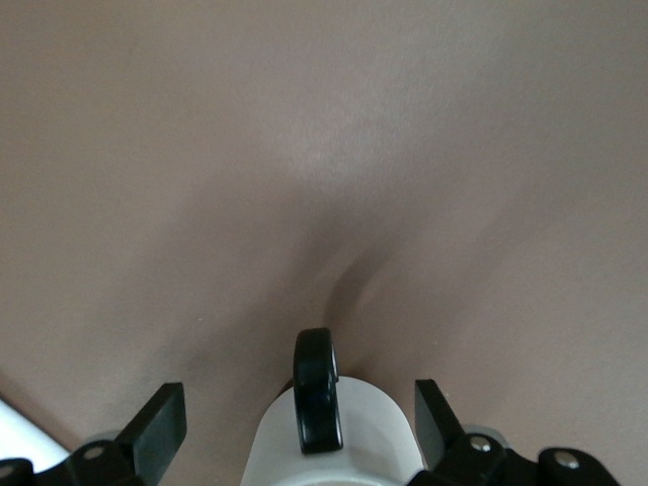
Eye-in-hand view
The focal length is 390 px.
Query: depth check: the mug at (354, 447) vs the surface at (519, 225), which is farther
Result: the surface at (519, 225)
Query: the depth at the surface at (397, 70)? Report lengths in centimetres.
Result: 20.4 centimetres
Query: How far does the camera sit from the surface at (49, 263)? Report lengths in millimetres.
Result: 218 millimetres
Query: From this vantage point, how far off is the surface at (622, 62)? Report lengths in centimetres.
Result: 20.2 centimetres
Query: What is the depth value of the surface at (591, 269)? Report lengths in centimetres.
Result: 21.5 centimetres
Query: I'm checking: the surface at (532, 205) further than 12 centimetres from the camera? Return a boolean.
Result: true
